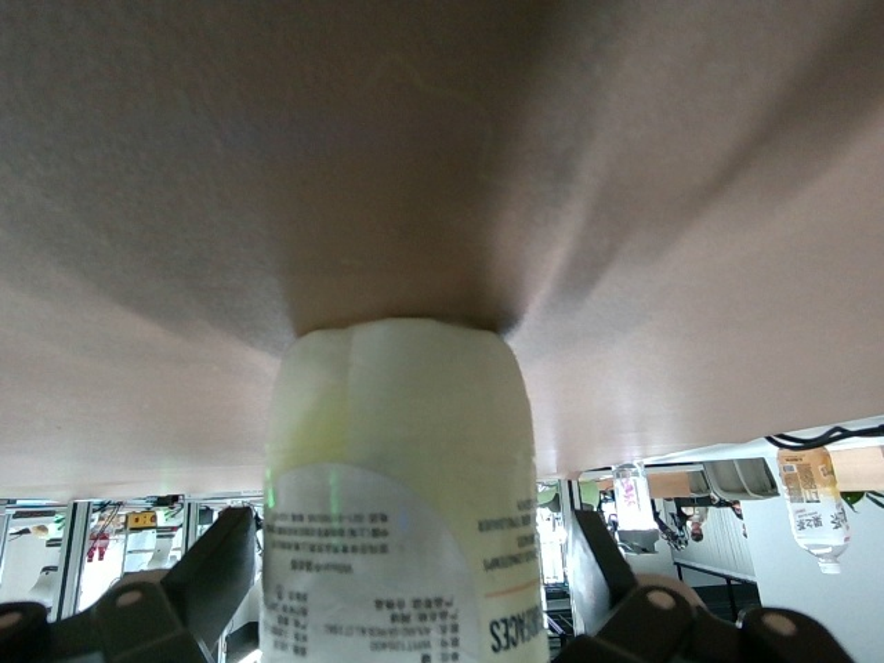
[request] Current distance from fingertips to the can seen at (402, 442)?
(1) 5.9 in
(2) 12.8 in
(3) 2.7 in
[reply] (3)
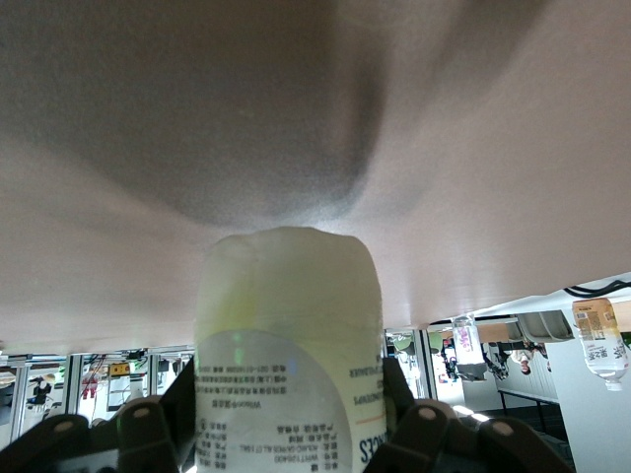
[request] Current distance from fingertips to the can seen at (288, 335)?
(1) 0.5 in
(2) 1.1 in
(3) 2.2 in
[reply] (3)
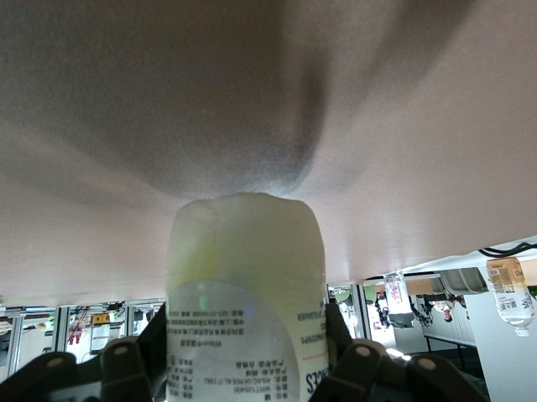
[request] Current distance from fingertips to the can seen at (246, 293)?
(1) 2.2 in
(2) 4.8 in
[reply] (1)
